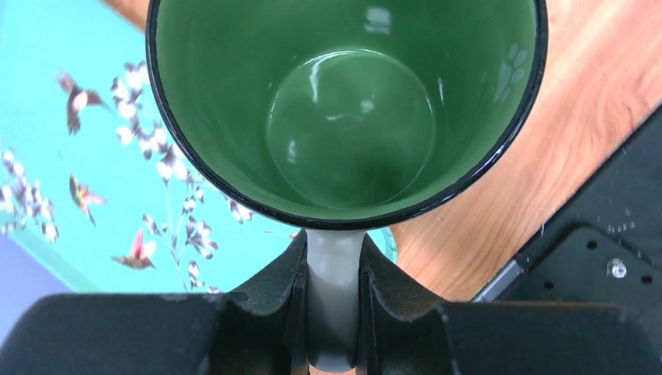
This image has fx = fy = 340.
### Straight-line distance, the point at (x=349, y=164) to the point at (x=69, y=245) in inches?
15.9

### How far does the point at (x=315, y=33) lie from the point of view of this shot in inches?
5.8

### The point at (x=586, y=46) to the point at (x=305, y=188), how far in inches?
7.7

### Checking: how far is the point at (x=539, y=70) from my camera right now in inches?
3.1

